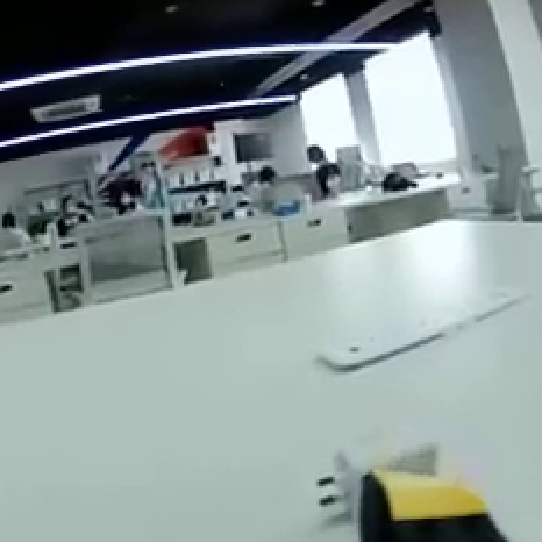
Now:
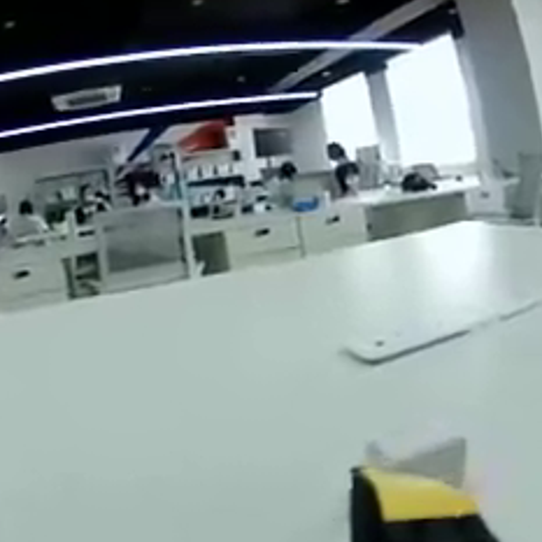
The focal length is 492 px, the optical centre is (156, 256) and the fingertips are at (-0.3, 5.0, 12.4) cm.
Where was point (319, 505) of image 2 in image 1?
[301, 512]
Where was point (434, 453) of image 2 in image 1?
[410, 458]
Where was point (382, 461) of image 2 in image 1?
[361, 467]
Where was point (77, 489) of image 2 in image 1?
[59, 502]
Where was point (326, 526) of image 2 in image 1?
[309, 533]
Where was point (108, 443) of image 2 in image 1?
[87, 457]
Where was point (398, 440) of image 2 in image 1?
[368, 447]
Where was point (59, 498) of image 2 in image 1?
[41, 511]
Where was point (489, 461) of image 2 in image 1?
[467, 464]
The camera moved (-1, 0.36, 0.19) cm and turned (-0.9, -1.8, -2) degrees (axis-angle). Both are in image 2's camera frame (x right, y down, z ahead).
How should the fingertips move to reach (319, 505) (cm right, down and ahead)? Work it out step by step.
Match in image 1: (301, 512)
Lens distortion: too large to triangulate
Depth ≈ 23.5 cm
Right of the camera ≈ 9.0 cm
Down from the camera ≈ 13.8 cm
Offset = (right, down, depth) − fingertips = (9.0, 13.8, 23.5) − (-0.3, 5.0, 12.4) = (9.3, 8.8, 11.1) cm
If I closed now, would that point be between the fingertips? no
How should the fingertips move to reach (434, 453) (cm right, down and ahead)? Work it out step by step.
Match in image 1: (410, 458)
Lens distortion: too large to triangulate
Depth ≈ 21.0 cm
Right of the camera ≈ 14.4 cm
Down from the camera ≈ 10.2 cm
Offset = (right, down, depth) − fingertips = (14.4, 10.2, 21.0) − (-0.3, 5.0, 12.4) = (14.7, 5.2, 8.6) cm
If I closed now, would that point be between the fingertips? no
